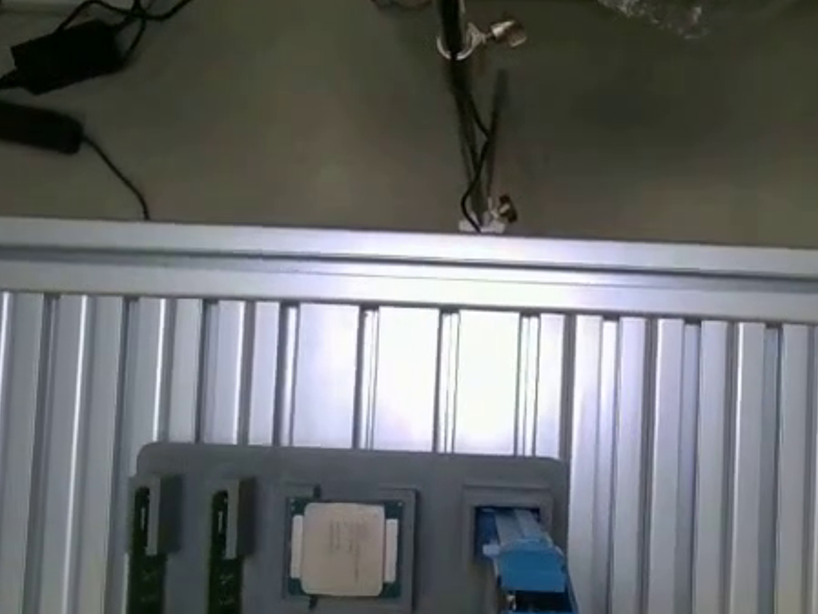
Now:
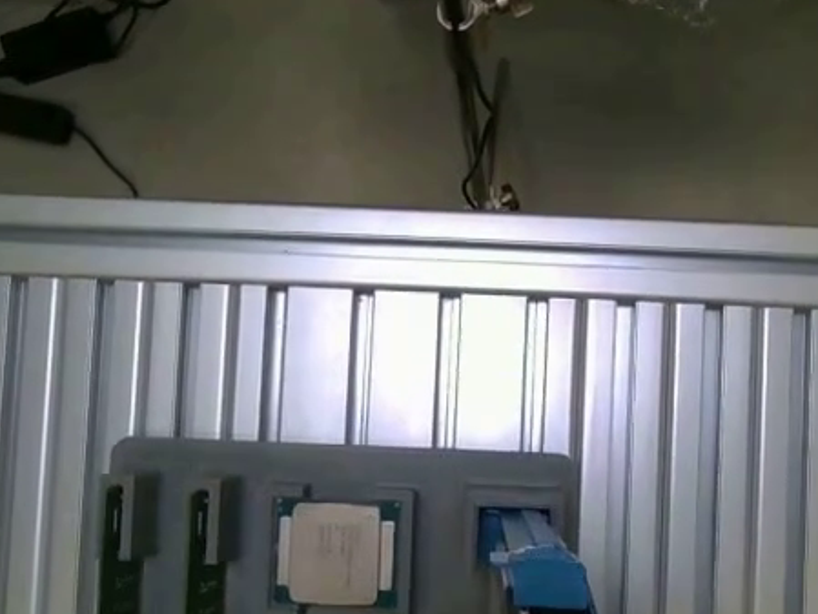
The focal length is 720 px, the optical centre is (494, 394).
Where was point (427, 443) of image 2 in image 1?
[427, 448]
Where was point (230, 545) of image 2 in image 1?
[247, 541]
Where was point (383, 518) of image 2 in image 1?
[387, 516]
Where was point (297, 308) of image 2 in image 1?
[308, 323]
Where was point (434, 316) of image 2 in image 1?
[434, 330]
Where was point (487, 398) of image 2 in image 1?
[483, 405]
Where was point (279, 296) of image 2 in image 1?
[291, 311]
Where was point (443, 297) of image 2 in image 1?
[443, 313]
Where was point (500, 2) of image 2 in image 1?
[496, 32]
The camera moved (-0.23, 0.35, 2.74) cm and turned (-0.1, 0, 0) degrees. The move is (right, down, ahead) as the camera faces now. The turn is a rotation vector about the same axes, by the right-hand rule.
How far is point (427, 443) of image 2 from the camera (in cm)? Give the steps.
In image 1: (427, 448)
Lens distortion: small
Without the rotation = (427, 448) rotated by (0.1, 0, 0) degrees = (427, 447)
Disparity in y = 447 − 443 = 4 px, too small to triangulate
Depth by eye ≈ 32.2 cm
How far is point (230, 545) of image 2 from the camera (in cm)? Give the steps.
In image 1: (247, 541)
Lens distortion: small
Without the rotation = (247, 541) rotated by (0.1, 0, 0) degrees = (247, 540)
Disparity in x = 247 − 230 = 17 px
Pixels from centre = 247 − 494 = -247 px
Depth = (focal length × move right − pixels from centre × move ahead) / disparity = (720 × (-0.23) − (-247) × 2.74) / 17 = (-165.6 − (-676.78)) / 17 = 511.18 / 17 = 30.1 cm
